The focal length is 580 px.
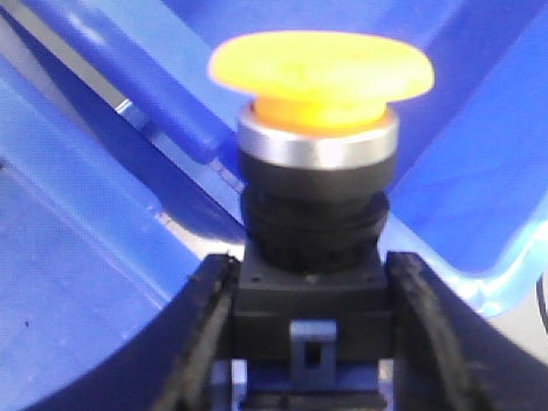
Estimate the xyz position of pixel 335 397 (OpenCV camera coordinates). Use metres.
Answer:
(0.011, 0.033, 0.104)

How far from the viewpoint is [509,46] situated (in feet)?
1.348

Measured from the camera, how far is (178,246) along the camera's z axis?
0.181 m

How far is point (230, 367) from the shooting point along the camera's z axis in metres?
0.099

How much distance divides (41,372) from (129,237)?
6.90 inches

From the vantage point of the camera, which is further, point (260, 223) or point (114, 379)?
point (260, 223)

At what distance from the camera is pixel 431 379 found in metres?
0.080

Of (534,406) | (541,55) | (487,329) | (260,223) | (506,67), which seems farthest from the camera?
(506,67)

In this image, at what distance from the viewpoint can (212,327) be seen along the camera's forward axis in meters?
0.087

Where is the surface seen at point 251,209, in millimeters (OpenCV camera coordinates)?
(-4, 1, 108)

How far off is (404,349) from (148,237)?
10.2cm

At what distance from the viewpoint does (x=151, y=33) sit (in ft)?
0.614

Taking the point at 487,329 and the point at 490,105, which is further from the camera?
the point at 490,105

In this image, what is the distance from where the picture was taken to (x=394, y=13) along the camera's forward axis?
0.396 metres

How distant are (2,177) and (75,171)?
6.38 inches

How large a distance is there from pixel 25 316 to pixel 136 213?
170 mm

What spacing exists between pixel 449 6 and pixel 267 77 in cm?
36.0

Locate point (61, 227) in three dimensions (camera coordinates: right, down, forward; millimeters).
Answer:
(-113, 11, 320)

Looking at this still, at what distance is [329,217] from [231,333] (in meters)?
0.026

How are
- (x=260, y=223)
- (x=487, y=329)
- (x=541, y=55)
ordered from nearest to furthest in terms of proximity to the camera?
(x=487, y=329)
(x=260, y=223)
(x=541, y=55)

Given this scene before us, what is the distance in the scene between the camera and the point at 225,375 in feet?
0.314

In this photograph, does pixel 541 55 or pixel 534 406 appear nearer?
pixel 534 406

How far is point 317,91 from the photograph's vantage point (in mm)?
91
